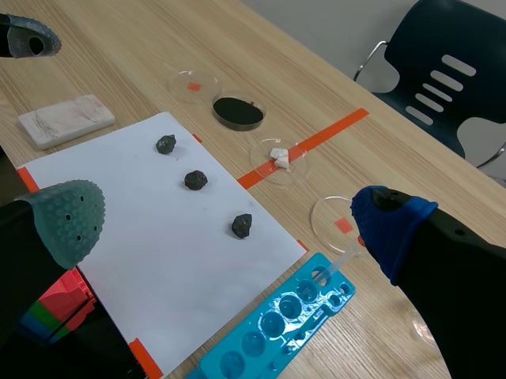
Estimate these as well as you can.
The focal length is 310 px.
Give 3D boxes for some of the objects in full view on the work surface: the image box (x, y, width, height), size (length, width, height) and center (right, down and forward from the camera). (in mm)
1. white paper sheet: [25, 113, 280, 262]; [294, 205, 17]; [-108, 23, 370] mm

